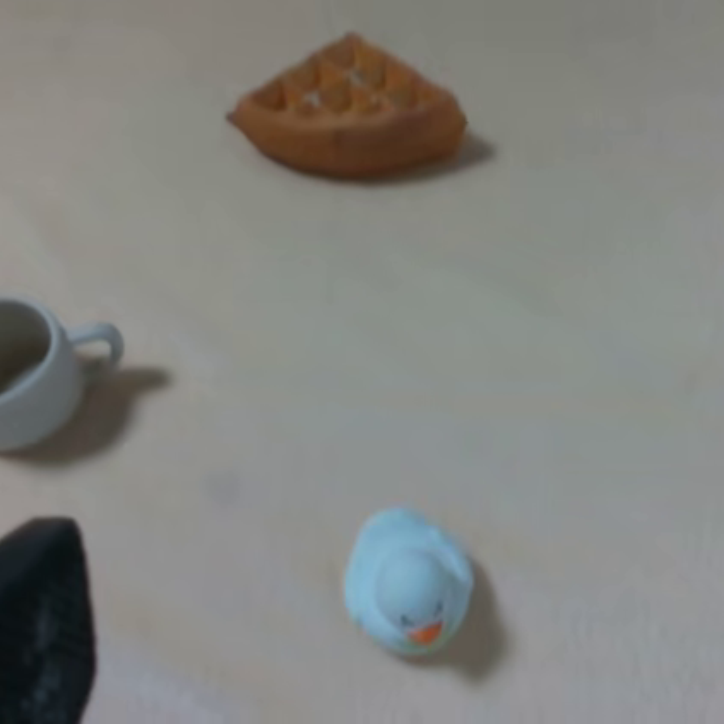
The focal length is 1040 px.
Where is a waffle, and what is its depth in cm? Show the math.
Position in the image: (350, 115)
Opposite edges: (279, 75), (425, 163)
Span in pixels = sqrt((425 - 279)^2 + (163 - 75)^2) = 170 px
Actual span: about 8.1 cm
Depth = focal length * actual span / span in pixels = 1040 * 8.1 / 170 = 49.6 cm
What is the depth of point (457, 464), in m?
0.419
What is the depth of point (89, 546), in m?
0.402
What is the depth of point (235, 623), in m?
0.383
